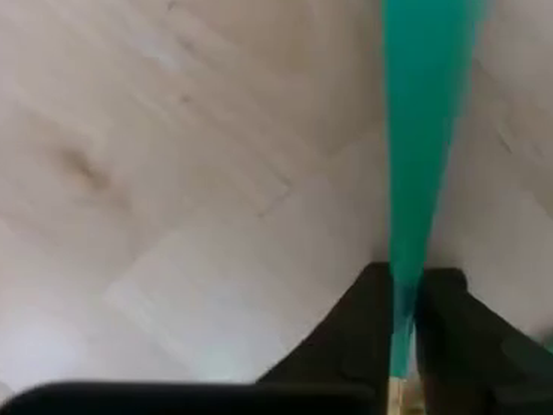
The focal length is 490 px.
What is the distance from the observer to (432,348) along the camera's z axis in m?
0.084

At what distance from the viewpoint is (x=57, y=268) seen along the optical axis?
0.113 m

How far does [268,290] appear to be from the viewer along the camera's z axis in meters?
0.103

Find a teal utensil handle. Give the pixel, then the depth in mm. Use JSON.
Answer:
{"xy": [426, 104], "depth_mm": 78}

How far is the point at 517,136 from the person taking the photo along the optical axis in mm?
76

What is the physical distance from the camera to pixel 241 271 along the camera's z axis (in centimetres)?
10.2

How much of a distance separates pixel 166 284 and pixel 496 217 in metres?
0.069

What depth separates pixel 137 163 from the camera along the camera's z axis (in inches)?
3.79

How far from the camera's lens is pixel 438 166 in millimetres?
82

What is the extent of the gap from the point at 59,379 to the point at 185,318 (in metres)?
0.042

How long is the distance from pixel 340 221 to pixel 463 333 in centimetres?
3.1

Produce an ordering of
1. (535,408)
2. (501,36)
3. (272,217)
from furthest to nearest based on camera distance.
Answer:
(272,217), (501,36), (535,408)

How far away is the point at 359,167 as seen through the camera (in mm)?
86

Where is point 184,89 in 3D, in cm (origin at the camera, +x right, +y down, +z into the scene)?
(-1.6, -2.0, 8.7)

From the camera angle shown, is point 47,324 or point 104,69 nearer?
point 104,69

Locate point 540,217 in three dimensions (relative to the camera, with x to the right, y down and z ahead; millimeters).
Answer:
(47, 2, 81)

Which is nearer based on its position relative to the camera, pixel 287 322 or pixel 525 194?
pixel 525 194

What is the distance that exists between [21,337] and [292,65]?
0.094 meters
